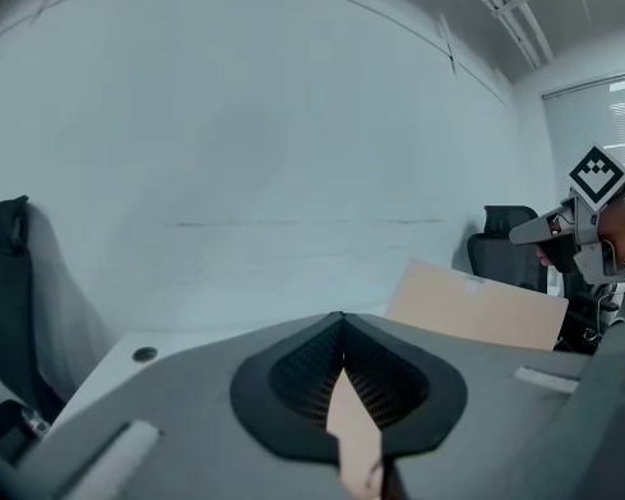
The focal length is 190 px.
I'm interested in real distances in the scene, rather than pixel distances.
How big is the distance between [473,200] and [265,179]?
3.611ft

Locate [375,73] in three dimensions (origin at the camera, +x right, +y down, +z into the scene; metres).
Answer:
(0.239, -0.736, 0.569)

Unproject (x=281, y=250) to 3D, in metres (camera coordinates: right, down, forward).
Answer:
(-0.095, 0.003, 0.588)

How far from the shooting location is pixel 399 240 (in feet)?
2.325

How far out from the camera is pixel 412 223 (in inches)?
28.27

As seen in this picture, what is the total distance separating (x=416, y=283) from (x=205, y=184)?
1.957 feet

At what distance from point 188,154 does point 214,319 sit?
1.572ft

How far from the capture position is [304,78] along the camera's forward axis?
511mm

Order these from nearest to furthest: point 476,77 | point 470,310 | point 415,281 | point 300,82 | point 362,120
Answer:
point 470,310 → point 415,281 → point 300,82 → point 362,120 → point 476,77

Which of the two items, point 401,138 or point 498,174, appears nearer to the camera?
point 401,138

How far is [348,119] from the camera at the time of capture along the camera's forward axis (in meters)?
0.577

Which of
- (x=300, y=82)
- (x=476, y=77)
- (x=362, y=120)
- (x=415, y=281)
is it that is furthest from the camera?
(x=476, y=77)

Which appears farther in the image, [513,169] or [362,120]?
[513,169]

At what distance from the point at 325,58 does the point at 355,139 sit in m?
0.356

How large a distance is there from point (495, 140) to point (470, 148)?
1.558 feet

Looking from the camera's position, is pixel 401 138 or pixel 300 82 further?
pixel 401 138

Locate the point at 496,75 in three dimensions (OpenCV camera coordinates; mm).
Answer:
(1769, -1688, 869)

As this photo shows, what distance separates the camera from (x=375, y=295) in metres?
0.709

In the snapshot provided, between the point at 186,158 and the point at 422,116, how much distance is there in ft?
3.154

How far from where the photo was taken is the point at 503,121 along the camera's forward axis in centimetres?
90.7

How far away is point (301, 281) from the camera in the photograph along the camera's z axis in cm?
61.9

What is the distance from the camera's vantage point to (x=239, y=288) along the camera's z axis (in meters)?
0.568

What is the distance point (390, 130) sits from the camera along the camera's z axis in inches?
24.73
